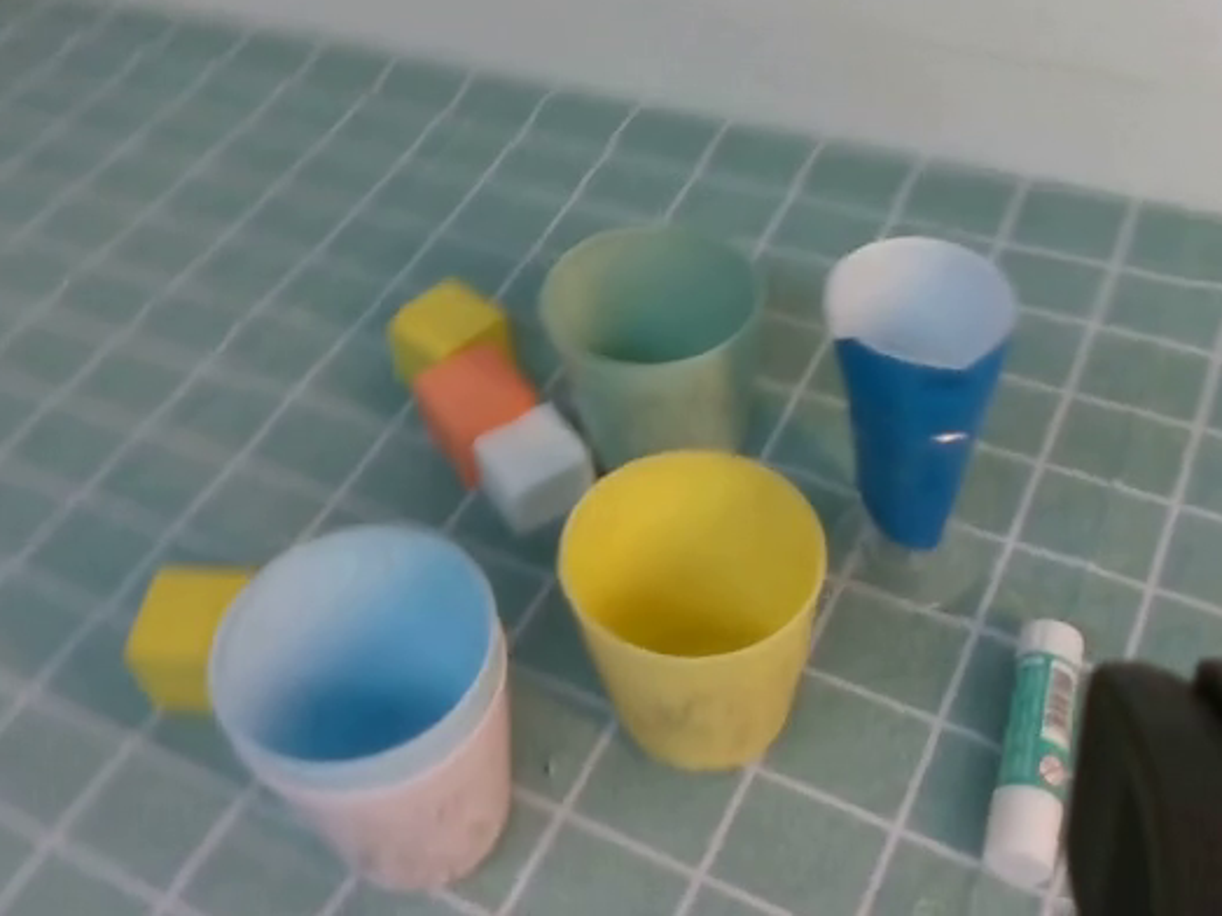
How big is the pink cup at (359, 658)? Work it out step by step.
Physical span ~ 10.2 cm
Edge pixels: (359, 526), (359, 870)
Span in pixels = 870 - 526 = 344 px
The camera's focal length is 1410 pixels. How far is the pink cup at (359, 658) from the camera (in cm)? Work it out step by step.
Depth = focal length * physical span / span in pixels = 1410 * 10.2 / 344 = 41.8 cm
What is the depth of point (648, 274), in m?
0.54
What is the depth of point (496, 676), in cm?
39.0
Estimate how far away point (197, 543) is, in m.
0.55
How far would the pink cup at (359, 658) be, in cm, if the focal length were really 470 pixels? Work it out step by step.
Depth = focal length * physical span / span in pixels = 470 * 10.2 / 344 = 13.9 cm
